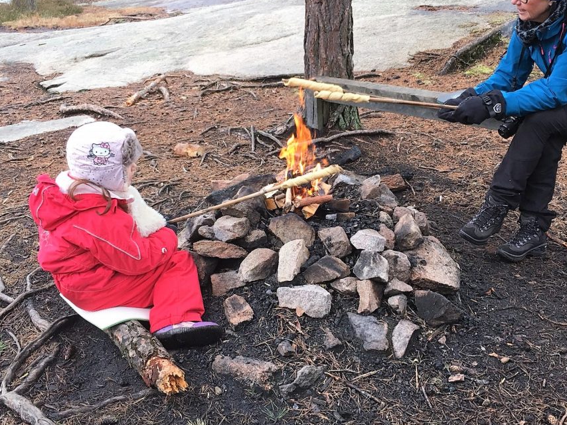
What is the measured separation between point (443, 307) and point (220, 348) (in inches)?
46.4

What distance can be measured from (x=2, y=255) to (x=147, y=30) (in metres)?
9.50

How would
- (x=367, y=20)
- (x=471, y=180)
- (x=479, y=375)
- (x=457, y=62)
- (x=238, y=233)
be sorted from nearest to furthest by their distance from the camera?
1. (x=479, y=375)
2. (x=238, y=233)
3. (x=471, y=180)
4. (x=457, y=62)
5. (x=367, y=20)

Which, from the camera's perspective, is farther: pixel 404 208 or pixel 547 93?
pixel 404 208

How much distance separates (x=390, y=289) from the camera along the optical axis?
2.81 m

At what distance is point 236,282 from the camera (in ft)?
10.3

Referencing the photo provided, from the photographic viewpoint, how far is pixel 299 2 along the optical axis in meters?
13.0

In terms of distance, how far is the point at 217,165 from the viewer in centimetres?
529

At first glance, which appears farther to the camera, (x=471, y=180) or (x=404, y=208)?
(x=471, y=180)

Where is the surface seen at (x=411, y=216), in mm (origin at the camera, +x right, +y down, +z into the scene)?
(809, 23, 3305)

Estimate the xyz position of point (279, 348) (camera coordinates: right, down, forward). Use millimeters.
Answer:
(-20, 686, 2680)

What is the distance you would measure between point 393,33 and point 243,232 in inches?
275

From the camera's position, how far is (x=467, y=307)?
9.43 feet

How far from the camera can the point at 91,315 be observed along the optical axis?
115 inches

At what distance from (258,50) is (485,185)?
6187mm

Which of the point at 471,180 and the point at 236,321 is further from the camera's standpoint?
the point at 471,180

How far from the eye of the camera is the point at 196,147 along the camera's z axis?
5.67 m

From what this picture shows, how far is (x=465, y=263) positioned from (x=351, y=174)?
3.63 ft

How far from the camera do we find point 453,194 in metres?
4.13

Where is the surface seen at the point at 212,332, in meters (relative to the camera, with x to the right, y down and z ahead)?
(-0.36, 0.62, 2.79)

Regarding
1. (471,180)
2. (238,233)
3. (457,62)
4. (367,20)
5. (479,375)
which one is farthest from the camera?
(367,20)

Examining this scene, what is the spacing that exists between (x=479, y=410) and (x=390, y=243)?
41.5 inches

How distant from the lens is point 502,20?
851cm
